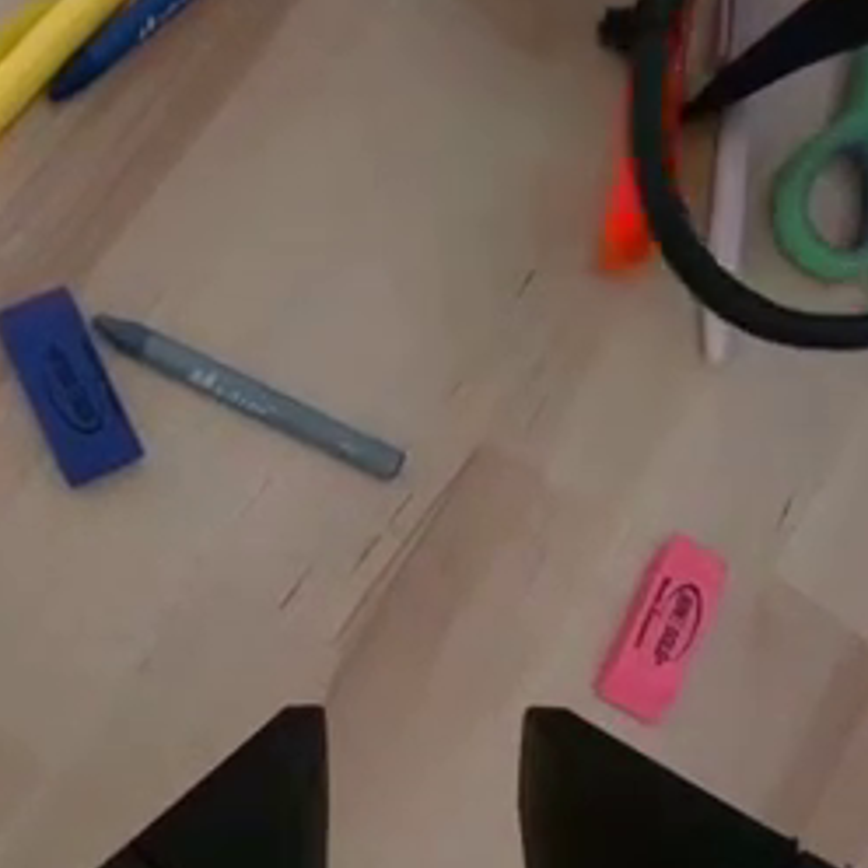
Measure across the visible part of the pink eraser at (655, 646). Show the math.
Real span ≈ 5.1 cm
Opposite edges: (626, 709), (702, 548)
Span in the image = √((702 − 626)² + (709 − 548)²) = 178 px
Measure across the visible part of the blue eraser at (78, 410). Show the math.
Real span ≈ 4.9 cm
Opposite edges: (28, 299), (108, 474)
Span in the image = √((108 − 28)² + (474 − 299)²) = 192 px
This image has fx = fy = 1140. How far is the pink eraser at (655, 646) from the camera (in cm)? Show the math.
Distance = focal length × real span / span in the image = 1140 × 5.1 / 178 = 32.7 cm
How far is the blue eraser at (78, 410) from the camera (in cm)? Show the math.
Distance = focal length × real span / span in the image = 1140 × 4.9 / 192 = 29.1 cm
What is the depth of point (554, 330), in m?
0.324
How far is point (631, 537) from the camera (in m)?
0.322
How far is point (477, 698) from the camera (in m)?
0.307
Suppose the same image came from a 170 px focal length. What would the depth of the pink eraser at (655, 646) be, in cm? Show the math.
Distance = focal length × real span / span in the image = 170 × 5.1 / 178 = 4.9 cm
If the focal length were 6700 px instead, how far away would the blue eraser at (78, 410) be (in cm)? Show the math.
Distance = focal length × real span / span in the image = 6700 × 4.9 / 192 = 171.0 cm
